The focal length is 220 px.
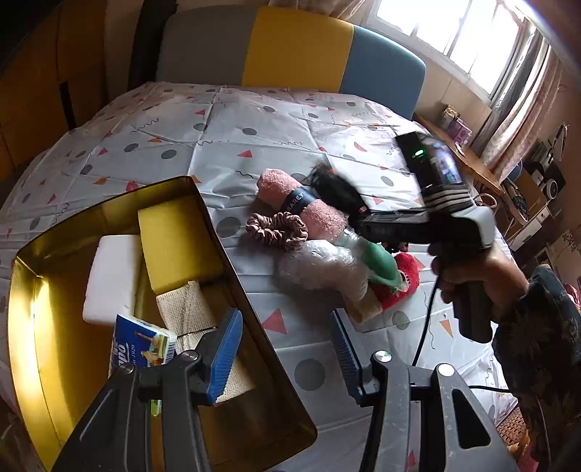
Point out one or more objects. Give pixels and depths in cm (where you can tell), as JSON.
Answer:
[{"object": "white block", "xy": [112, 277], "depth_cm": 16.8}, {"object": "tissue pack", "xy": [143, 346], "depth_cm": 13.1}, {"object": "beige cloth", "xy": [189, 309], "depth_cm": 16.8}, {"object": "pink scrunchie", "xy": [277, 229], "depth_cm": 25.6}, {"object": "yellow sponge", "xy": [178, 243], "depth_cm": 19.5}, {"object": "gold tin", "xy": [32, 348]}]

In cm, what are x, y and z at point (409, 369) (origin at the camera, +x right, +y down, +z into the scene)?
(4.7, 4.4, 6.7)

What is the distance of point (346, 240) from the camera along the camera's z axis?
0.812 ft

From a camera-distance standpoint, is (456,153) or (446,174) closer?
(446,174)

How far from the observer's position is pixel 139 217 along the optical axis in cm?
19.9

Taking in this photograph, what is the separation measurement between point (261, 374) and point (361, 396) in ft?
0.42

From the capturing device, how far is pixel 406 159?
0.16 metres

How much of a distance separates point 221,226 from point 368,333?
0.21 metres

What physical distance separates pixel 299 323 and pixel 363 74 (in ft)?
3.07

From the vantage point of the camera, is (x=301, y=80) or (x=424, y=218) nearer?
(x=424, y=218)

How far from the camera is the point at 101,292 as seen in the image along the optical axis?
158 millimetres

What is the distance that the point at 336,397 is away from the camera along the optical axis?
17.8 cm

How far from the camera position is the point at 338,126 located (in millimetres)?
511

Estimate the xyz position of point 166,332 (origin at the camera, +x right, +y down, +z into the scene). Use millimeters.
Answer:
(-90, 59, 145)

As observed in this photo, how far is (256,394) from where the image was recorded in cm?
16.5

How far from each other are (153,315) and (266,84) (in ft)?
2.84

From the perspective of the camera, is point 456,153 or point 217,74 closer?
point 217,74

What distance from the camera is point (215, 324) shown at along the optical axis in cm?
17.3
